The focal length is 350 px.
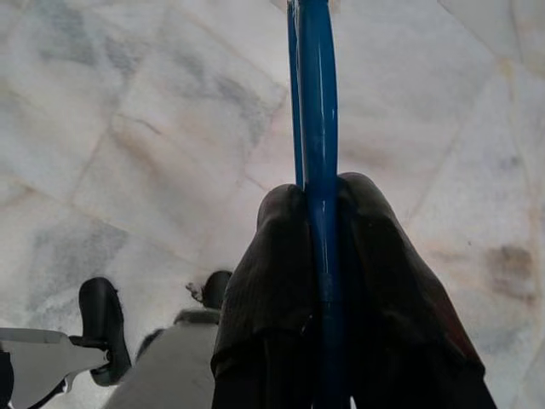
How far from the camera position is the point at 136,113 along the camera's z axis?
2.190 feet

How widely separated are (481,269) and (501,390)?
0.23 meters

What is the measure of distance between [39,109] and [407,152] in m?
0.72

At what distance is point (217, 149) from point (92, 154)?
24.1cm

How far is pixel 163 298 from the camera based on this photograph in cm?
64.1

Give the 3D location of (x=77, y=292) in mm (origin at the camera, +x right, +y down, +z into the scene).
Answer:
(-365, 174, 645)

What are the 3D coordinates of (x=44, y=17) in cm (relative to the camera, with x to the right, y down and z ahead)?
(-45.2, -36.1, 68.6)

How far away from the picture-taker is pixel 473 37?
26.56 inches

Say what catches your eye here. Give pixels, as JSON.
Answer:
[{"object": "blue hanger", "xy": [316, 102]}]

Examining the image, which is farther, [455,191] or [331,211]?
[455,191]

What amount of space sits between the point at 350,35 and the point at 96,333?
72.5 cm

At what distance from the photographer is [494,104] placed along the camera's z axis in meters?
0.67

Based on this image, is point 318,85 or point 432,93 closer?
point 318,85

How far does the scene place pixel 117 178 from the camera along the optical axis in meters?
0.66

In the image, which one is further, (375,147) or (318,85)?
(375,147)

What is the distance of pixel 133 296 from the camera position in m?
0.64

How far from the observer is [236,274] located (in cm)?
6.8

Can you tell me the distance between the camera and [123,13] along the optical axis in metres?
0.68
